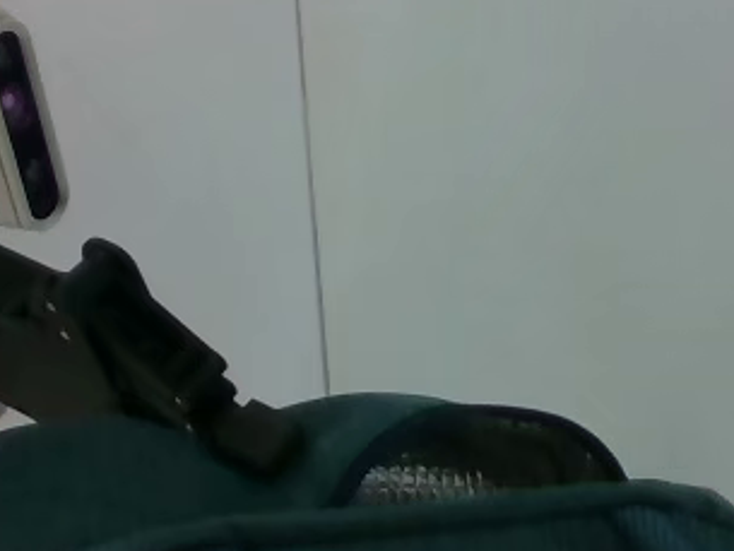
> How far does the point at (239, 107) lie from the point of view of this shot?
around 32.7 inches
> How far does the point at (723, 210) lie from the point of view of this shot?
around 23.4 inches
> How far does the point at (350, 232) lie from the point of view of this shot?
around 30.2 inches
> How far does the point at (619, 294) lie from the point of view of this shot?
around 25.0 inches
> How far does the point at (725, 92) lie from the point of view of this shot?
around 23.3 inches
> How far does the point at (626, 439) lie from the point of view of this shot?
around 25.1 inches
